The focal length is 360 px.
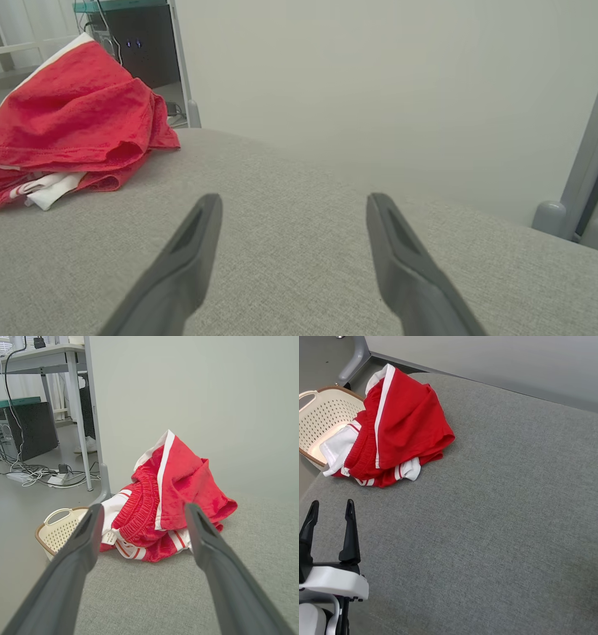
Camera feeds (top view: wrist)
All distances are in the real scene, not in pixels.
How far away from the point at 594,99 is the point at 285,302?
512 millimetres

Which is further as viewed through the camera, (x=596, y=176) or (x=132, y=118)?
(x=596, y=176)

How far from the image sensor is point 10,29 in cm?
235.7

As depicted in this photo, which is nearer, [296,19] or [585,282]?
[585,282]

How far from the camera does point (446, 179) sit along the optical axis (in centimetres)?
66.6

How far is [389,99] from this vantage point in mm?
679

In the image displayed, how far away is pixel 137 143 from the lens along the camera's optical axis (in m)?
0.354

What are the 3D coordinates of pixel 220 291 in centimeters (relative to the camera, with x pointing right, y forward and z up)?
(-5.2, 23.4, -8.2)

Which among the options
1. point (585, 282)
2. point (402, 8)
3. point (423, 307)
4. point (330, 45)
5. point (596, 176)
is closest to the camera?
point (423, 307)

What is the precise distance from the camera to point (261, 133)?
37.59 inches

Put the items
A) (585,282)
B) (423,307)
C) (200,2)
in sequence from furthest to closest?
1. (200,2)
2. (585,282)
3. (423,307)

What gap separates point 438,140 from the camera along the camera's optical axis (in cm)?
64.8

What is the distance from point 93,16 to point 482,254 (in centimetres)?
215.0

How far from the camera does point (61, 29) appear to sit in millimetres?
2583

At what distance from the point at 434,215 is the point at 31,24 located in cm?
304.2

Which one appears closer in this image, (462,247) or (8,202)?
(462,247)

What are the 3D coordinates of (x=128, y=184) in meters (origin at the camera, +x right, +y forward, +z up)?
(-0.183, 0.377, -0.018)

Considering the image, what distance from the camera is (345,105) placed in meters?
0.749

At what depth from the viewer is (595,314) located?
22.0 centimetres

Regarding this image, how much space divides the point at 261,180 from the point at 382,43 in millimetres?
400

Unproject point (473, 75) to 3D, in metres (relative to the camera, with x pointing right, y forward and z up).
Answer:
(0.273, 0.571, 0.144)

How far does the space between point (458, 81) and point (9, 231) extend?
24.39 inches

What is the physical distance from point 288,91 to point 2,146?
601mm
